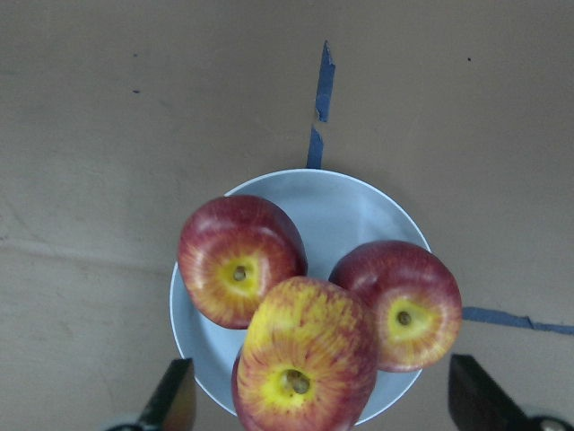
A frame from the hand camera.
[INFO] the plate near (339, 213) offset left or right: Right by 2.2 centimeters.
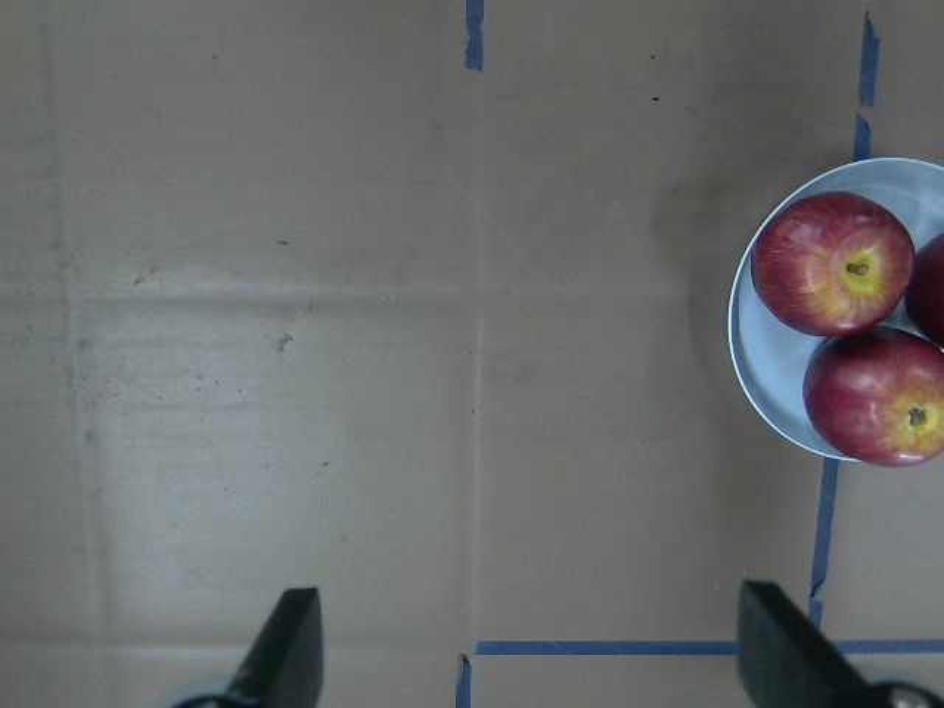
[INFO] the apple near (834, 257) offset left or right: Right by 17.2 centimeters.
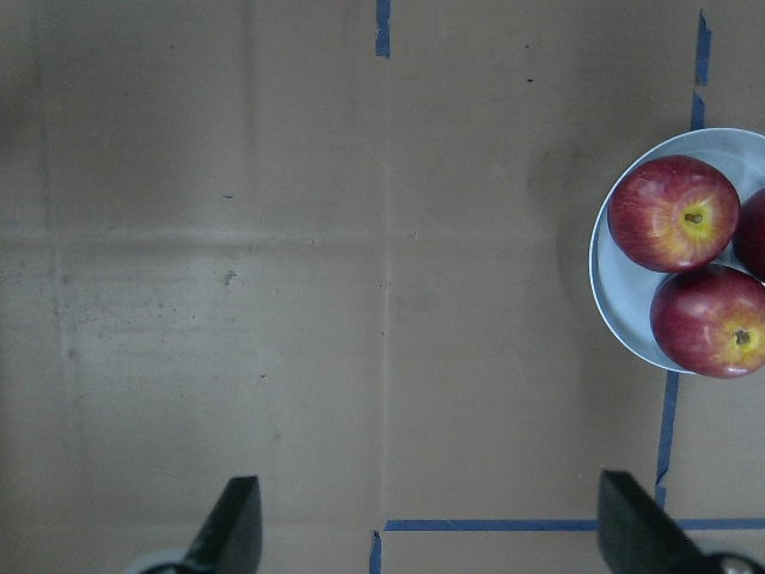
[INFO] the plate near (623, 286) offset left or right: Right by 16.8 centimeters.
